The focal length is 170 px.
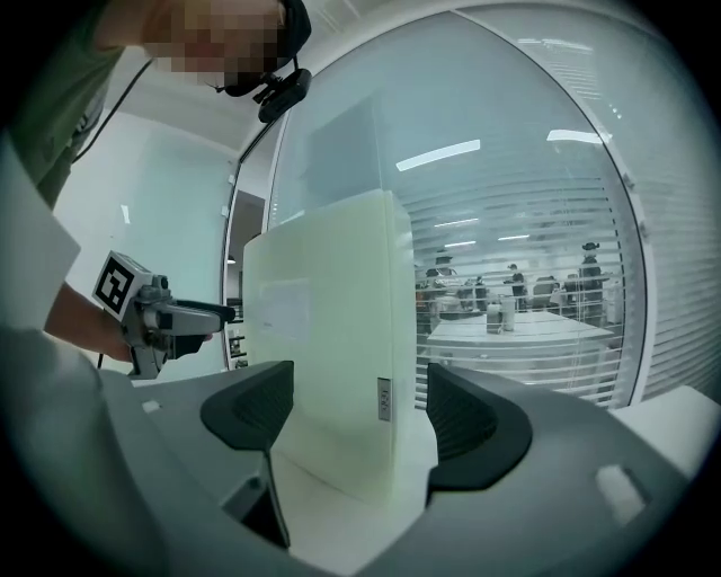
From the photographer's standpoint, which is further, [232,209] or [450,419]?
[232,209]

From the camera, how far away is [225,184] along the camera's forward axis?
116.1 cm

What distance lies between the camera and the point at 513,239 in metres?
0.236

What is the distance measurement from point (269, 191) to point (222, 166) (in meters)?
1.175

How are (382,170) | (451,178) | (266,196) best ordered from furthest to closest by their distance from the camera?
(266,196), (382,170), (451,178)

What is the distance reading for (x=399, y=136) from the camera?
35.7 cm

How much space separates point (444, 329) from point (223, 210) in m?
1.764

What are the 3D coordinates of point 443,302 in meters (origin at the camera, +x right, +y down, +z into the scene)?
(0.153, 0.038, 0.307)

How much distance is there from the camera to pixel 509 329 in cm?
23.7

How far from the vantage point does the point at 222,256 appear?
1.171 m

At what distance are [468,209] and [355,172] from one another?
318 millimetres

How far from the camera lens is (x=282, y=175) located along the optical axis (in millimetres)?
645

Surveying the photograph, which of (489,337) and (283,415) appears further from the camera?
(489,337)

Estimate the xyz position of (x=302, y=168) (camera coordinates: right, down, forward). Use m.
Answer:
(-0.236, -0.444, 0.568)

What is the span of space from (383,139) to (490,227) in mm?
361

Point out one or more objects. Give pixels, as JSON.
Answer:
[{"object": "box", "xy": [332, 360]}]

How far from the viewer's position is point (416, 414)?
0.969 feet

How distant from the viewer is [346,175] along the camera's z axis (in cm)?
44.9
